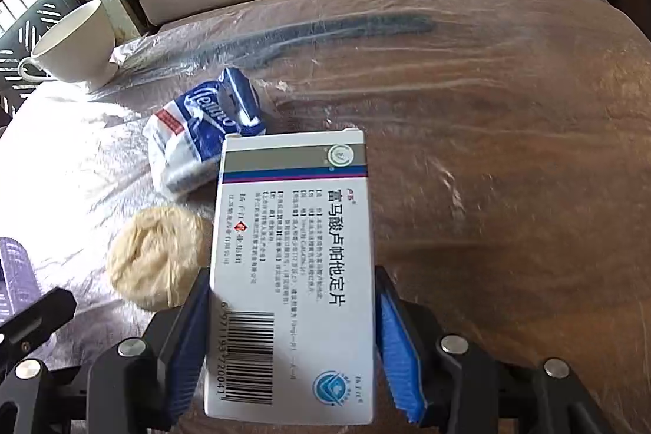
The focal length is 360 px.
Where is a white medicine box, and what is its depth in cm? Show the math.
Position in the image: (294, 278)
Edge pixels: (210, 276), (374, 278)
Apparent size = sqrt((374 - 210)**2 + (278 - 276)**2) = 164 px
Real size ~ 4.9 cm
Distance from the camera = focal length * real size / apparent size = 360 * 4.9 / 164 = 10.8 cm
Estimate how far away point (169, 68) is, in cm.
28.6
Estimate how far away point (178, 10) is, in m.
1.314
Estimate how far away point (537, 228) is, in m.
0.140
